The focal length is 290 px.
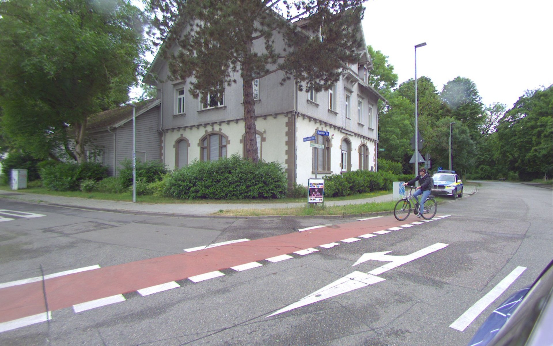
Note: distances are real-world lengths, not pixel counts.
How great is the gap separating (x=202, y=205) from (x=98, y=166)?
44.1 ft

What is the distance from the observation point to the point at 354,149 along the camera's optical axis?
2438cm

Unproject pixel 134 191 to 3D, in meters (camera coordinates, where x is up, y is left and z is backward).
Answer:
(-0.97, 6.61, -13.63)

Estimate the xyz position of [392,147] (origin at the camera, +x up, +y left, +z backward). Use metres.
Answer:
(2.69, -15.28, -36.57)

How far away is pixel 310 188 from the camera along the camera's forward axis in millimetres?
10738

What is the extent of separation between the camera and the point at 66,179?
18.9 metres

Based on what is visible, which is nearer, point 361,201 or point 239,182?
point 239,182

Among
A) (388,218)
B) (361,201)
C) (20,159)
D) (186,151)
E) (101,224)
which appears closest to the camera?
(101,224)

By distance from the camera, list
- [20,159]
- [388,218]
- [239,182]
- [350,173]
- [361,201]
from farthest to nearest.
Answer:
[20,159] > [350,173] > [361,201] > [239,182] > [388,218]

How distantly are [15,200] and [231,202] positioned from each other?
1288cm

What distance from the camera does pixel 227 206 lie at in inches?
471

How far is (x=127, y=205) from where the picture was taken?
1238cm

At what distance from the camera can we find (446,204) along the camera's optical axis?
14.6 metres

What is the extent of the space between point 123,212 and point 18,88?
1257cm

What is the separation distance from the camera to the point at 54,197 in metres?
16.5

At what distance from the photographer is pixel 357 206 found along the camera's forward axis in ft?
37.5

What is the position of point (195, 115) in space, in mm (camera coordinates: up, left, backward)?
(3842, 5689, -20991)

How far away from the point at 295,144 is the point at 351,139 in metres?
9.06

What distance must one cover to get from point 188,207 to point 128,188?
7174 millimetres

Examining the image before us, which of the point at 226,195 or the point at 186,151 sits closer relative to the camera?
the point at 226,195

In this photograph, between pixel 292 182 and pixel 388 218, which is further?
pixel 292 182

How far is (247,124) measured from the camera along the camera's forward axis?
1454 cm

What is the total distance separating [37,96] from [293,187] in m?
15.8
